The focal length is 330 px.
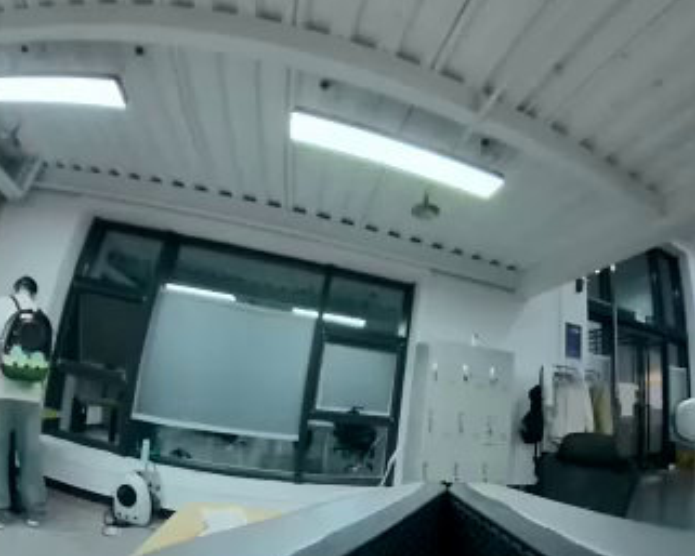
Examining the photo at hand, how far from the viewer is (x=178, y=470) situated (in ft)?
8.50

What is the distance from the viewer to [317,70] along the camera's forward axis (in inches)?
58.15

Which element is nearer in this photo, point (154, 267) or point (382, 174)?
point (382, 174)

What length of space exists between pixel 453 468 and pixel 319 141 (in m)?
2.55

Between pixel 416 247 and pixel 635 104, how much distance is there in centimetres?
231.4

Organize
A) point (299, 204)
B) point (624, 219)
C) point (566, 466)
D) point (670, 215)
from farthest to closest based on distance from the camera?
point (299, 204) > point (624, 219) > point (670, 215) > point (566, 466)

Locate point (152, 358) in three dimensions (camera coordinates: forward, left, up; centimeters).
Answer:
(301.4, 188.5, -70.1)

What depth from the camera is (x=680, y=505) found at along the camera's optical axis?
198.2cm

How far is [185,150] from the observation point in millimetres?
2595

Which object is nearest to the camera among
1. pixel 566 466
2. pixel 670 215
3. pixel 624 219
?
pixel 566 466

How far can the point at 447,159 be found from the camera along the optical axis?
5.316ft

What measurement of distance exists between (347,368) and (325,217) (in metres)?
1.50

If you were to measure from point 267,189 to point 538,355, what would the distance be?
3.29 m

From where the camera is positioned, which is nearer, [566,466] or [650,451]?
[566,466]

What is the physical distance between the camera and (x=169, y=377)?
9.785 feet

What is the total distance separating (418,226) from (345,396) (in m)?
1.82

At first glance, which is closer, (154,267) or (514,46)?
(514,46)

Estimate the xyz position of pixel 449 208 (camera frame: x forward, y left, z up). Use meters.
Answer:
(2.660, -0.834, 0.604)

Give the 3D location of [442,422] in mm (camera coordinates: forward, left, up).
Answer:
(2415, -741, -1192)

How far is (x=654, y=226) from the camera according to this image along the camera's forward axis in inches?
66.89

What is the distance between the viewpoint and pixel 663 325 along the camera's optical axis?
4038 millimetres

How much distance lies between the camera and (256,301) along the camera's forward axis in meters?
3.34

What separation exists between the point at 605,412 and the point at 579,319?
1.29 metres
